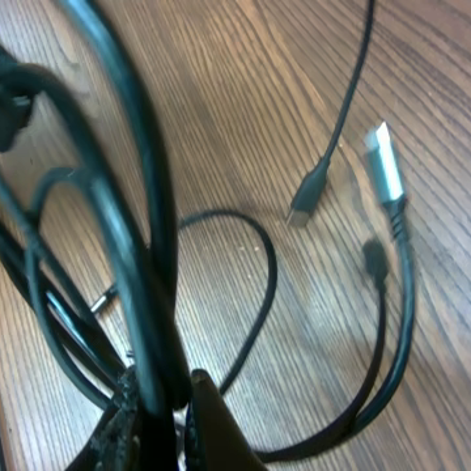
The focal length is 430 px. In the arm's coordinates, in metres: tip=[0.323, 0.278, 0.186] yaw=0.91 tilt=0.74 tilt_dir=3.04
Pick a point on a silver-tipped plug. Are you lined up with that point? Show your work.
Silver-tipped plug: at (386, 177)
Where the gripper would land, going straight down: (317, 339)
Offset right in the picture ≈ 0.046 m
Offset up in the picture ≈ 0.099 m
Picture right, in the arm's axes = (cos(yaw), sin(yaw)) = (cos(0.91), sin(0.91)) = (0.614, 0.790)
Picture up, in the arm's axes = (-sin(yaw), cos(yaw)) = (-0.790, 0.614)
Move = offset right × picture right + offset up × picture up = 0.046 × (0.614, 0.790) + 0.099 × (-0.790, 0.614) = (-0.050, 0.097) m
Goal = tip + move = (0.323, 0.278) + (-0.050, 0.097) = (0.273, 0.375) m
Distance to move = √((-0.050)² + 0.097²) = 0.109 m
Lined up (within 0.02 m)? 0.109 ≥ 0.02, so no
